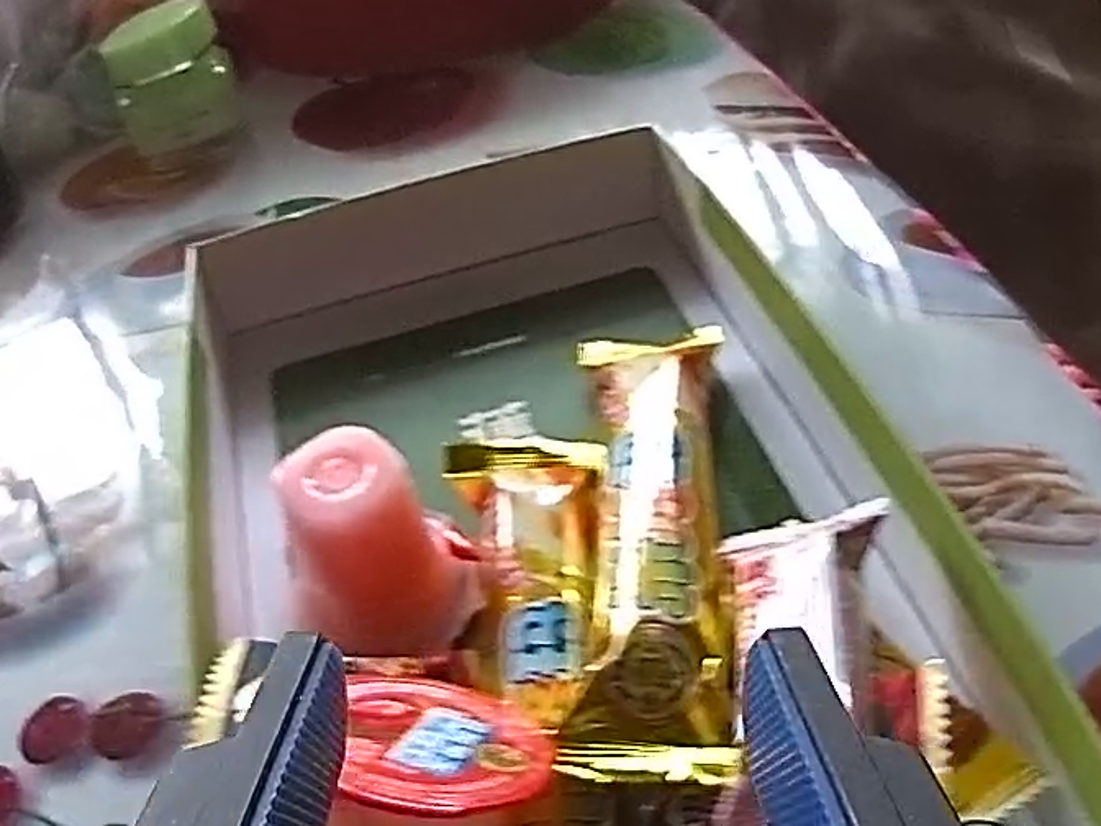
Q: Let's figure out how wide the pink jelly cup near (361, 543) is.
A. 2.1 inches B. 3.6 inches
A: A
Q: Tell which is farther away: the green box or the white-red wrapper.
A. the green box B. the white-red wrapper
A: A
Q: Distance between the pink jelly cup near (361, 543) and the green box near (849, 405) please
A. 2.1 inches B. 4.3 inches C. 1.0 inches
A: B
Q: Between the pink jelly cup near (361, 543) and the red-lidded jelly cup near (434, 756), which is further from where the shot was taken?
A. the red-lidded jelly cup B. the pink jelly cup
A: B
